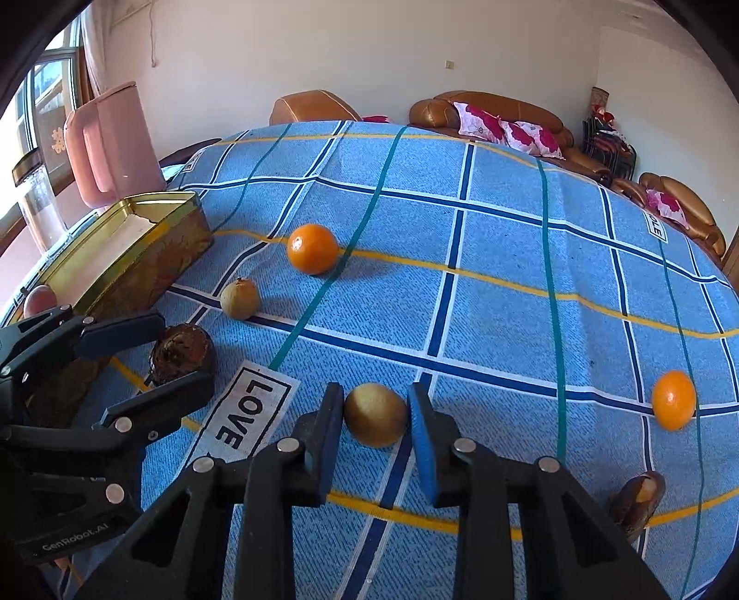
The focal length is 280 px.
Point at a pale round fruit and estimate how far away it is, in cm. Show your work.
Position in the image: (375, 415)
Edge pixels: (346, 400), (404, 431)
Apparent size = sqrt((404 - 346)^2 + (431 - 400)^2) = 66 px
Actual size: about 2.7 cm
Distance = focal length * actual size / apparent size = 280 * 2.7 / 66 = 11.5 cm
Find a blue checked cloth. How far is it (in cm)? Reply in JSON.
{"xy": [499, 280], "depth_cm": 18.5}
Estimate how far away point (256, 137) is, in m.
0.30
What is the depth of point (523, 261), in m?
0.20
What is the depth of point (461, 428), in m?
0.12
